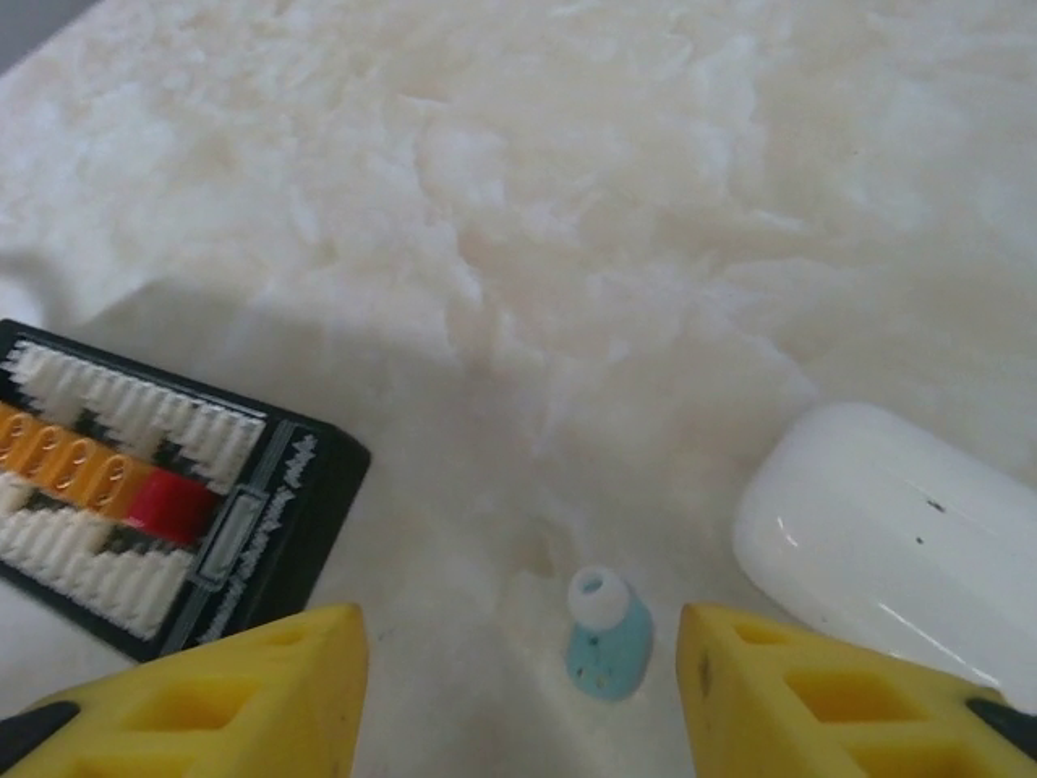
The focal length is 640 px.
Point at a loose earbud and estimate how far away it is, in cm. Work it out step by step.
Location: (610, 636)
Opposite edges: (606, 700), (613, 571)
Size in the image = sqrt((613 - 606)**2 + (700 - 571)**2) = 129 px
Physical size ~ 2.6 cm
Distance from the camera = focal length * physical size / size in the image = 640 * 2.6 / 129 = 12.9 cm
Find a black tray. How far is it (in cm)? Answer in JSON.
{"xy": [308, 516], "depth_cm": 15.4}
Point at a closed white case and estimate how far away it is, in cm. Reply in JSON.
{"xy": [908, 543], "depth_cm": 11.3}
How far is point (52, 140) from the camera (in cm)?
28.1
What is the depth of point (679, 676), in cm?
9.4
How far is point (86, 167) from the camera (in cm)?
26.5
